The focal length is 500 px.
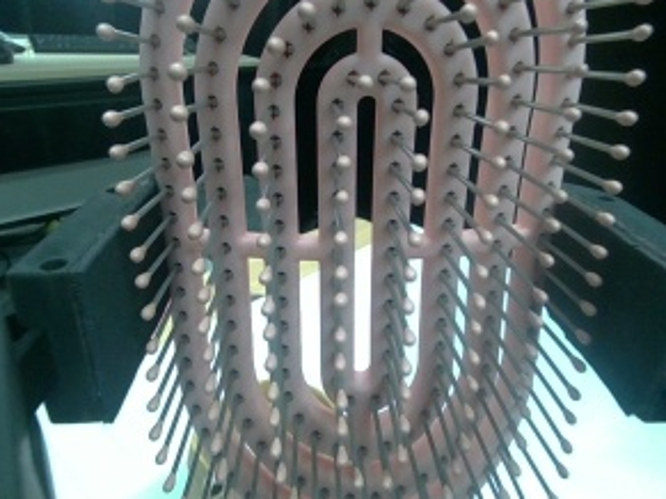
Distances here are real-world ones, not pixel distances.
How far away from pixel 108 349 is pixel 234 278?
29mm

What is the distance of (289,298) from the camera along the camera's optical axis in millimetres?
101

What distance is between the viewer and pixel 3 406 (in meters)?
0.05

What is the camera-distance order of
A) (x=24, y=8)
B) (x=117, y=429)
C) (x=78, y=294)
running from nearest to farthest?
1. (x=78, y=294)
2. (x=117, y=429)
3. (x=24, y=8)

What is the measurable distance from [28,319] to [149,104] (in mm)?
41

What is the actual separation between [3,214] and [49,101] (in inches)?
28.97

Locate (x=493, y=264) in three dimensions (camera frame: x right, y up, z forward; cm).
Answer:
(3.3, -0.3, 10.1)

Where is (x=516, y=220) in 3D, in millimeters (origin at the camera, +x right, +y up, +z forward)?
(37, 6, 101)

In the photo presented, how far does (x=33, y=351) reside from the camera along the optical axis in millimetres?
69

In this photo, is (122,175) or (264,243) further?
(122,175)

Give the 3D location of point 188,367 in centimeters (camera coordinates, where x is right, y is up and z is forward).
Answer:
(-2.9, -2.4, 10.1)

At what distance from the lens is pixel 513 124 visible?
9.5 cm

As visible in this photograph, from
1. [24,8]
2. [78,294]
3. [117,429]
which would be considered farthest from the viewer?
[24,8]

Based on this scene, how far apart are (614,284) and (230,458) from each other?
83 mm

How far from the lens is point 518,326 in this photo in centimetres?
10.2

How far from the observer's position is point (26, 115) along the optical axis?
153.5 centimetres

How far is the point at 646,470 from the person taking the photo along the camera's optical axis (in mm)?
344

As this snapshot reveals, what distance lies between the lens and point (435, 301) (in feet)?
0.35

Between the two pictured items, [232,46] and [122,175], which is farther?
[122,175]

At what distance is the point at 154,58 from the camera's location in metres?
0.09

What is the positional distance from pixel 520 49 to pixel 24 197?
176.1 centimetres
